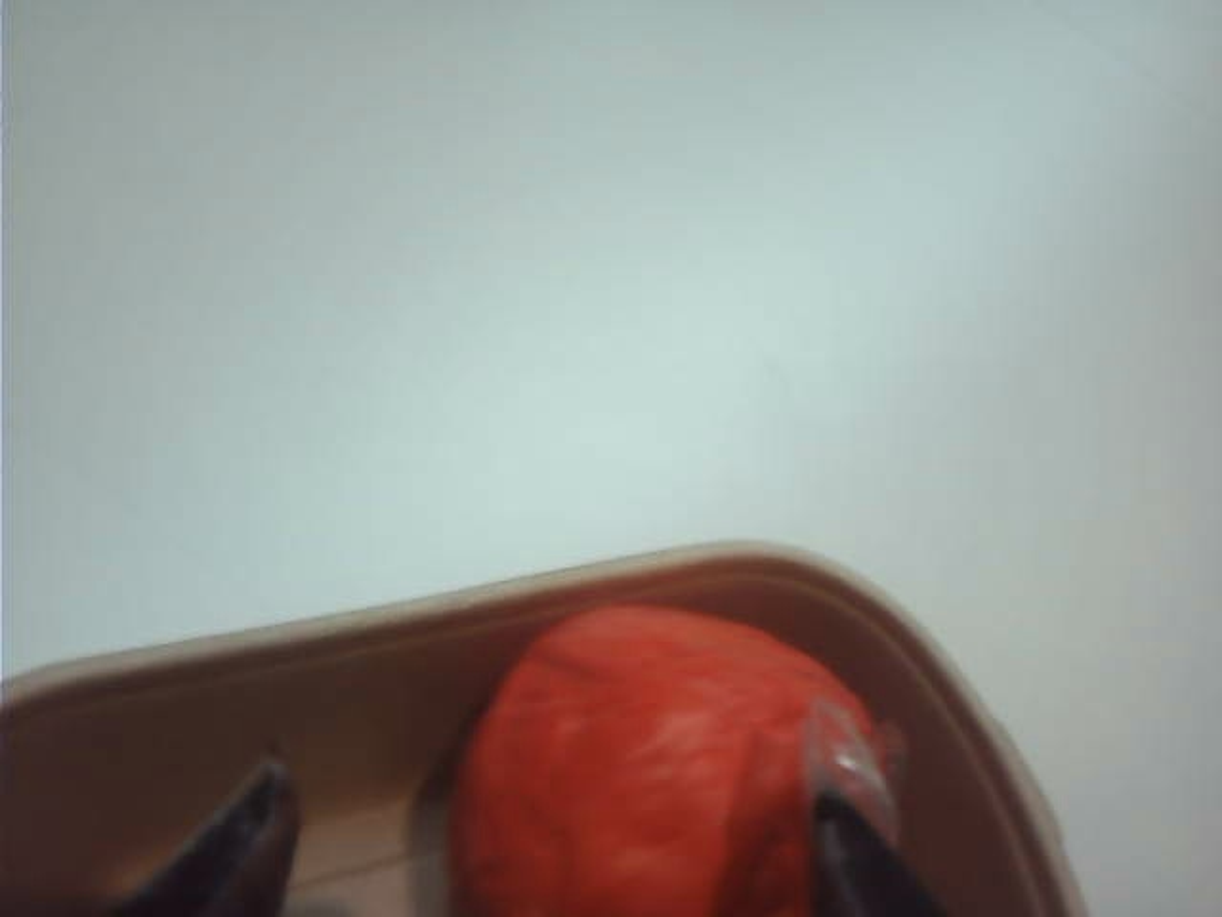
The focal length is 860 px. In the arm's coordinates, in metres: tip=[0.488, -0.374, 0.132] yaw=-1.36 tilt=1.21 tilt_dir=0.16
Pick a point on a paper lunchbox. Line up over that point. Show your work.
Paper lunchbox: at (342, 640)
Where the gripper would land: (518, 896)
Gap right in the image ≈ -0.034 m
Gap up in the image ≈ 0.039 m
Image right, in the arm's axes = (cos(yaw), sin(yaw)) = (cos(-1.36), sin(-1.36)) = (0.209, -0.978)
Image up, in the arm's axes = (-sin(yaw), cos(yaw)) = (0.978, 0.209)
Move = gap right × image right + gap up × image up = -0.034 × (0.209, -0.978) + 0.039 × (0.978, 0.209) = (0.031, 0.041) m
New position = tip + move = (0.488, -0.374) + (0.031, 0.041) = (0.519, -0.333) m
Length of the move = √(0.031² + 0.041²) = 0.051 m
Lined up to begin with (within 0.02 m)? 0.051 ≥ 0.02, so no
